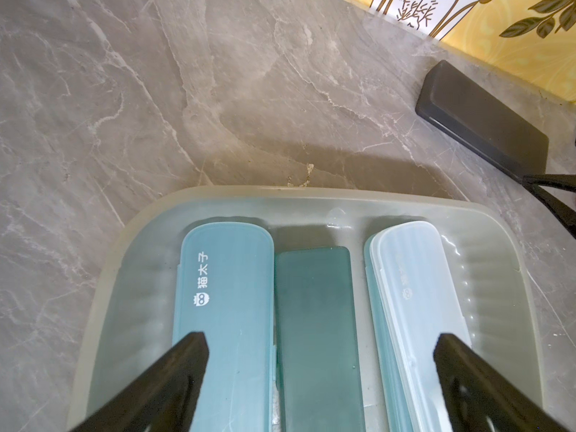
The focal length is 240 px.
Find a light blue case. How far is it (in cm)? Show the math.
Location: (224, 305)
Endpoints: (173, 327), (273, 327)
Size in the image = 273 − 173 = 100 px
True size ≈ 7.4 cm
Depth = focal length × true size / size in the image = 240 × 7.4 / 100 = 17.8 cm
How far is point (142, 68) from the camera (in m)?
0.227
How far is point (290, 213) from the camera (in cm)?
21.6
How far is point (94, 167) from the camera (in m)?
0.203
